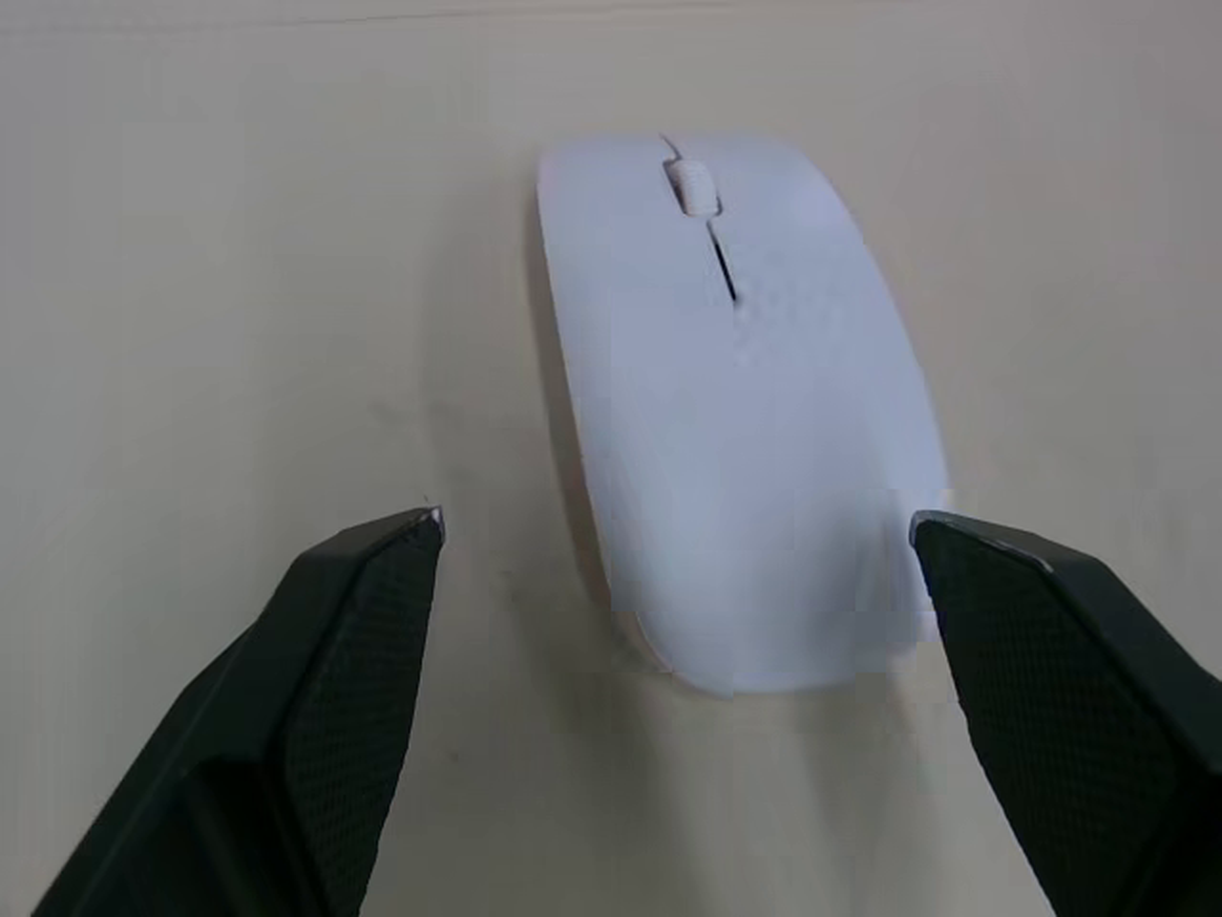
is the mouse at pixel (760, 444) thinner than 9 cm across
yes
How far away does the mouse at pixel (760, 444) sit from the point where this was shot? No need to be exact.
11 cm
